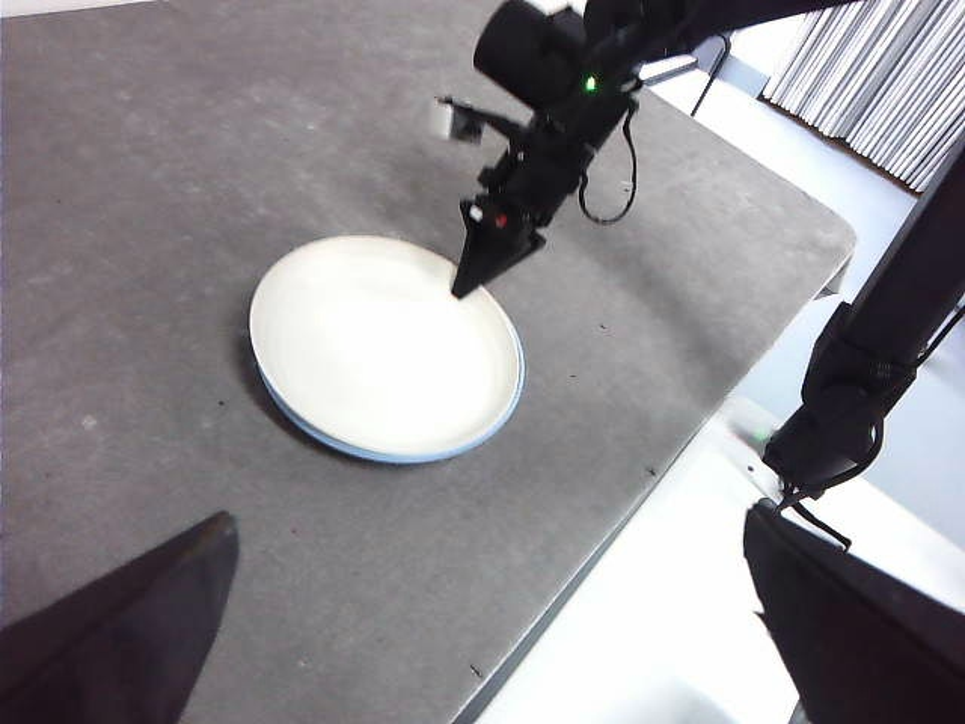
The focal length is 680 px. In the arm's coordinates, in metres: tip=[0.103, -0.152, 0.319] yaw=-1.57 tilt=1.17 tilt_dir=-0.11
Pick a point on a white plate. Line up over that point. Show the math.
White plate: pixel (394, 370)
Going straight down, the gripper lands: below the image
Offset right in the image ~ -0.011 m
Offset up in the image ~ 0.307 m
Image right, in the arm's axes = (cos(yaw), sin(yaw)) = (cos(-1.57), sin(-1.57)) = (0.001, -1.000)
Image up, in the arm's axes = (-sin(yaw), cos(yaw)) = (1.000, 0.001)
Move = offset right * image right + offset up * image up = -0.011 * (0.001, -1.000) + 0.307 * (1.000, 0.001) = (0.307, 0.011) m
Goal = tip + move = (0.103, -0.152) + (0.307, 0.011) = (0.410, -0.141) m
Length of the move = sqrt(0.307**2 + 0.011**2) = 0.307 m
Already lined up (within 0.02 m)? 0.307 >= 0.02, so no
